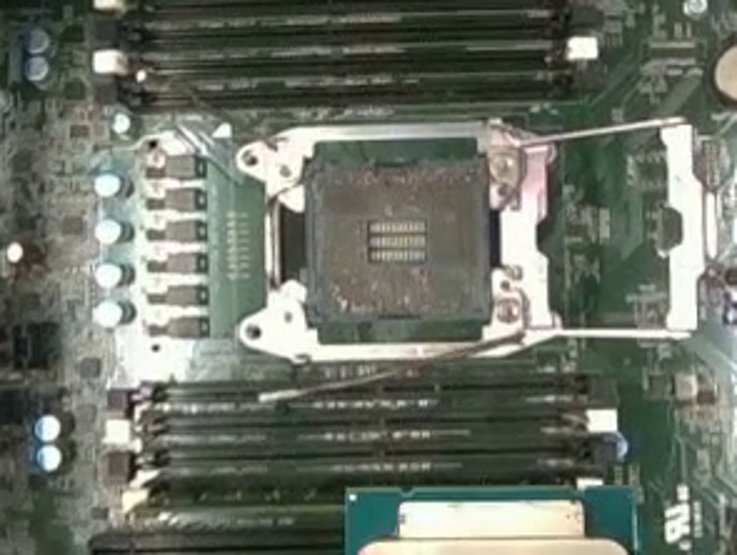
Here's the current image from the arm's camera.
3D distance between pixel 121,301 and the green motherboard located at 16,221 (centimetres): 4.4
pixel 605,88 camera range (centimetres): 31.8
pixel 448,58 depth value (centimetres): 31.9
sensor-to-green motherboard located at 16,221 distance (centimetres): 33.1
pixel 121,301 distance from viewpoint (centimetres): 32.6
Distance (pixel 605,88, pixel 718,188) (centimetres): 5.0
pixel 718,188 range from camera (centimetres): 31.7
